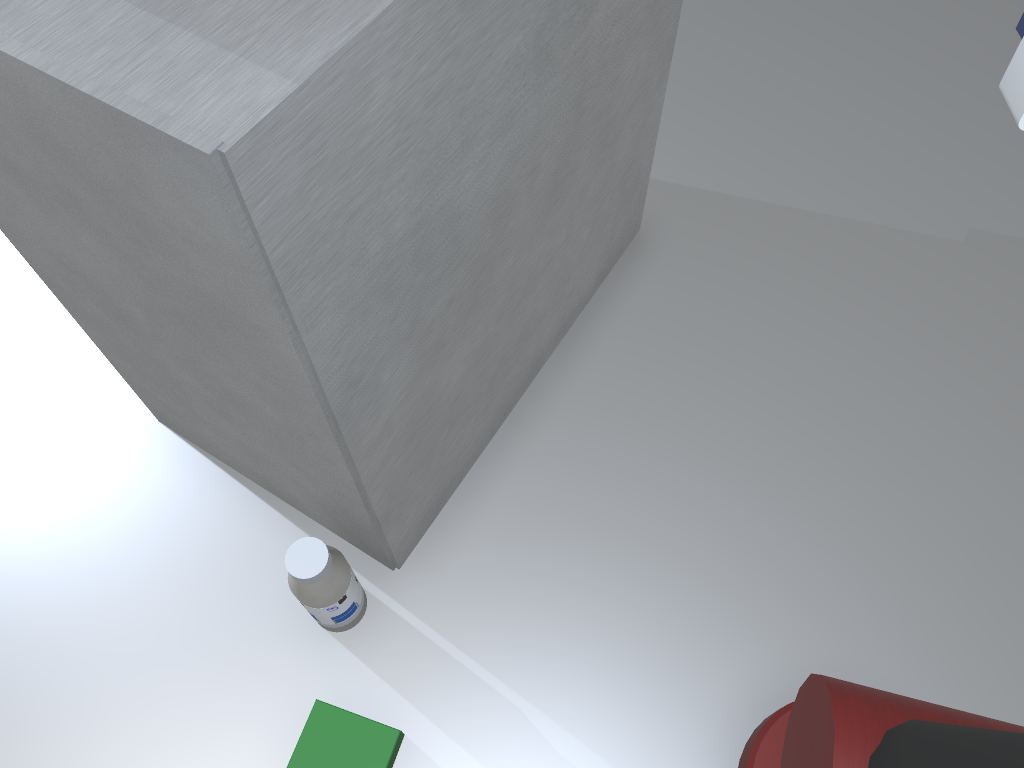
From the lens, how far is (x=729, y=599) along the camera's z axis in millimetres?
660

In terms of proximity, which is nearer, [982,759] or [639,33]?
[982,759]

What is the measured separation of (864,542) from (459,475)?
349 millimetres

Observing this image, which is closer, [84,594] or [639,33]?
[639,33]

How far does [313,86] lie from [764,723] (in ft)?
1.72

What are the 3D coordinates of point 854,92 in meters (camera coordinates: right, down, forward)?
(0.410, -0.349, 0.967)

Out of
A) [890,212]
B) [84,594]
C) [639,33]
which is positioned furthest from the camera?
[890,212]

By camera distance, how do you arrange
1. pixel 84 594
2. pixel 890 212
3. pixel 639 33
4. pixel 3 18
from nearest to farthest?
pixel 3 18, pixel 639 33, pixel 84 594, pixel 890 212

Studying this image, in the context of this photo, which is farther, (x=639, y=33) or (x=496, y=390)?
(x=496, y=390)

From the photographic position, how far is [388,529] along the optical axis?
1.983 feet

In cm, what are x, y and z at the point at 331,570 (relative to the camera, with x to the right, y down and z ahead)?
(-12.7, 13.2, 57.0)

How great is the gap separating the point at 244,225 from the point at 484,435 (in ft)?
1.39

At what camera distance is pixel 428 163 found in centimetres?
40.3

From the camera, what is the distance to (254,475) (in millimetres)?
690

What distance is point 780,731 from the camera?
1.891ft

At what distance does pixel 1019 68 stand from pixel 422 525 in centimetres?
51.1

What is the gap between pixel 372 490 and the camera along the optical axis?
1.772 ft

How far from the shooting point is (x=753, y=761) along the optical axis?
567mm

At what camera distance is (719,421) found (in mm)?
743

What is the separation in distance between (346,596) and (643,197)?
0.48m

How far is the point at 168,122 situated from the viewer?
284 mm

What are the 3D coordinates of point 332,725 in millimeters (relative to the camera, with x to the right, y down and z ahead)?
(-132, 251, 592)

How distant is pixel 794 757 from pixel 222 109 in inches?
19.07
